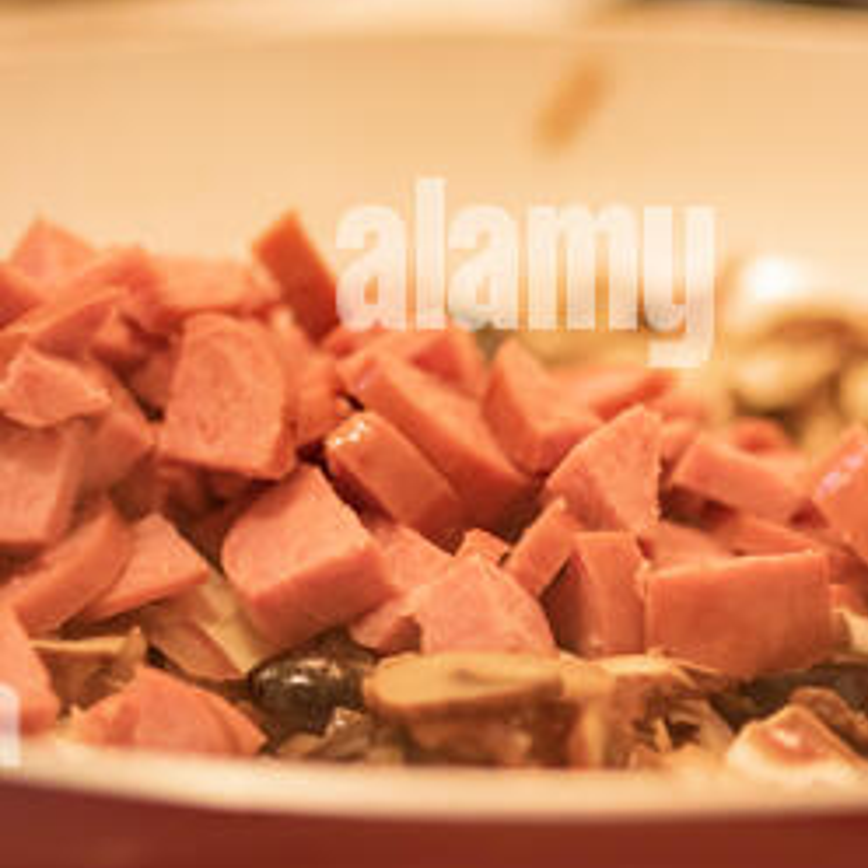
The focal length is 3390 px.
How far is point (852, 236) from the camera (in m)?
0.553
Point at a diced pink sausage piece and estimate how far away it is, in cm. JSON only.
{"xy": [743, 614], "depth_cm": 38.6}
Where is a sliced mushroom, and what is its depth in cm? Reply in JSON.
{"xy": [460, 684], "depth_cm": 36.0}
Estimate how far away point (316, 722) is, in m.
0.378
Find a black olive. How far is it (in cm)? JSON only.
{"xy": [306, 687], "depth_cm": 38.0}
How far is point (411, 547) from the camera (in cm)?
39.7
